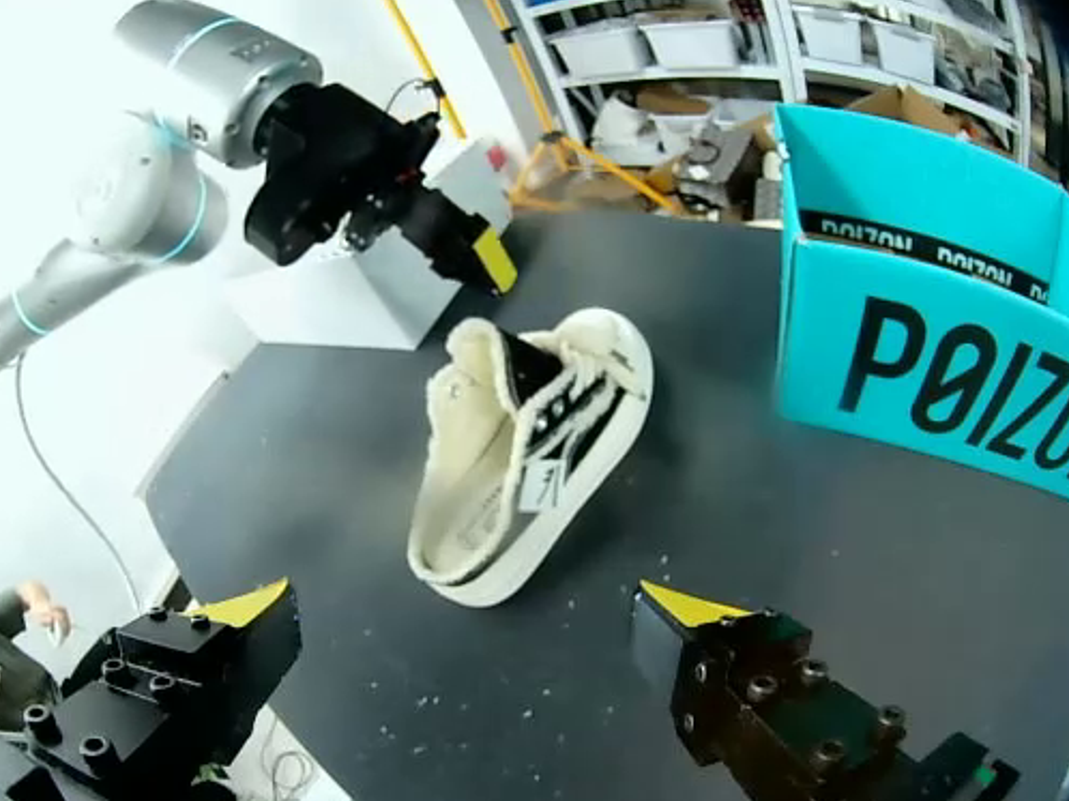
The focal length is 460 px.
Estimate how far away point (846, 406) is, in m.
0.235
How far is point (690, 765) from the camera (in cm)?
18.5
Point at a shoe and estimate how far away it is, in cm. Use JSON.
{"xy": [535, 415], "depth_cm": 26.4}
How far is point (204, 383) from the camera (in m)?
1.169
